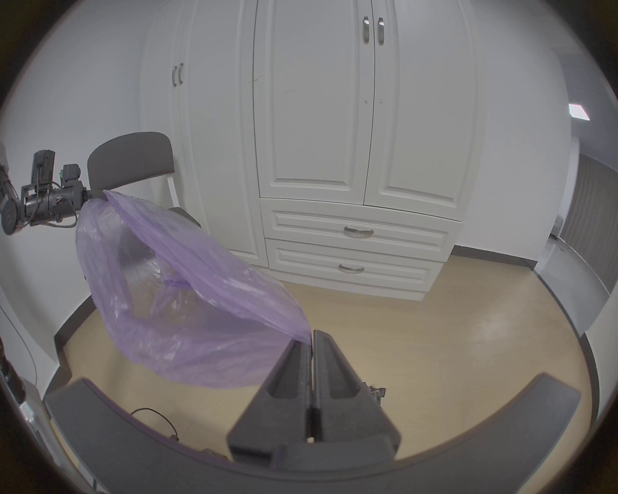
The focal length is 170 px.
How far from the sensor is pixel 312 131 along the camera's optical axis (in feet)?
1.553

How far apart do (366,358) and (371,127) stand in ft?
2.548

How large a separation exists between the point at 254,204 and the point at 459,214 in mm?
798

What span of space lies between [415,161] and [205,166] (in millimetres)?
816

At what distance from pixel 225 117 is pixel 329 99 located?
387 millimetres

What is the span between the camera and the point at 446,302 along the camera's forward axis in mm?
718

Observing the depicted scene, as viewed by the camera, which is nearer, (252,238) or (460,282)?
(252,238)

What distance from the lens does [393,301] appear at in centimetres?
74.7

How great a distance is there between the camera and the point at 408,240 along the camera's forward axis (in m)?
0.574

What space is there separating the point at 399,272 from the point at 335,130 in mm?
605

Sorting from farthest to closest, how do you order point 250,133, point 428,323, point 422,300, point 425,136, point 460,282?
point 460,282
point 422,300
point 428,323
point 250,133
point 425,136

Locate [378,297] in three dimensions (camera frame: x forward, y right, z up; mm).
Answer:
(768, 344, -249)

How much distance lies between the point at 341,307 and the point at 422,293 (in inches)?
16.03

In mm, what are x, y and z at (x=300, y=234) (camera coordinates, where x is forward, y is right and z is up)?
(685, -33, 51)

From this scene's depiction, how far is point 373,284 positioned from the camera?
733 mm

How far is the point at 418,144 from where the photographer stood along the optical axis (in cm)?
41.3

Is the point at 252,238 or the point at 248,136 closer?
the point at 248,136

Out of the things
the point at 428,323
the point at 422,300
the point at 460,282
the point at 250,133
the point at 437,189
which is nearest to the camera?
the point at 437,189

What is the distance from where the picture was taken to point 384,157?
1.527 feet

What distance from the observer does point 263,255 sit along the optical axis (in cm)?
80.1

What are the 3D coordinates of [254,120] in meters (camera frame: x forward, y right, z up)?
(0.485, -0.192, 0.447)

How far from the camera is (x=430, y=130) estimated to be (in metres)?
0.378
